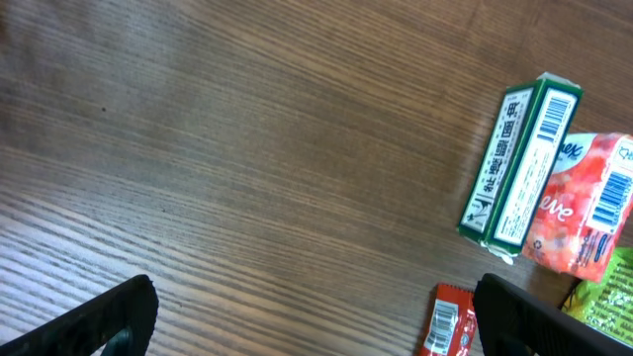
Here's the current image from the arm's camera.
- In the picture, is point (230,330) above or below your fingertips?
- Point (230,330) appears below the fingertips in the picture.
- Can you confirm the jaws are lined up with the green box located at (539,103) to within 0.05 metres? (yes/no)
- No
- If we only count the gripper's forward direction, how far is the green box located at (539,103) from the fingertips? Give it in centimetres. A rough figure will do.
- Close to 10 centimetres.
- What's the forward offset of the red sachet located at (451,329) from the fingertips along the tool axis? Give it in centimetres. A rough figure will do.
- Estimated 7 centimetres.
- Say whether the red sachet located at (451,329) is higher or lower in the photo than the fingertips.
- In the photo, the red sachet located at (451,329) appears lower than the fingertips.
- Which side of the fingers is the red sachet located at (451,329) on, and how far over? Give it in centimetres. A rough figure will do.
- For the red sachet located at (451,329): 9 centimetres to the right.
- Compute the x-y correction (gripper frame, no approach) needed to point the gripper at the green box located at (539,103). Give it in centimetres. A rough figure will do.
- The in-plane displacement from the gripper axis to the green box located at (539,103) amounts to 12 centimetres to the right and 3 centimetres up.
